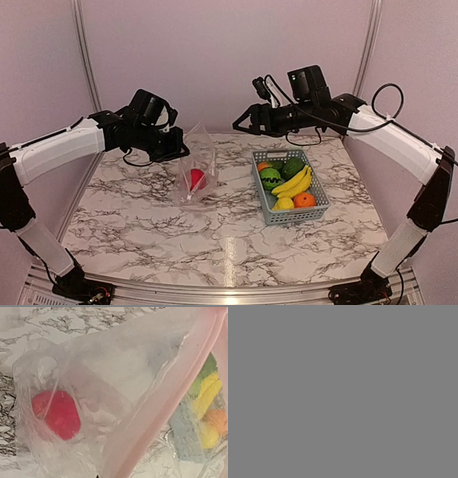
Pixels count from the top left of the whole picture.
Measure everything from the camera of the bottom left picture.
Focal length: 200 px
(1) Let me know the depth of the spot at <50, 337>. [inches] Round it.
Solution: 15 in
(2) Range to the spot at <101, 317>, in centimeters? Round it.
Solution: 44 cm
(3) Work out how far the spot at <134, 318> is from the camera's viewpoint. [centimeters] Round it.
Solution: 48 cm
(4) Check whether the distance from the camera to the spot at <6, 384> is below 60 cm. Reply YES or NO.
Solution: YES
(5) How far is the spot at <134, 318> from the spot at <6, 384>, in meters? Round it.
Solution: 0.34 m
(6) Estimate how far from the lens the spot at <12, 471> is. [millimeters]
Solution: 298 mm
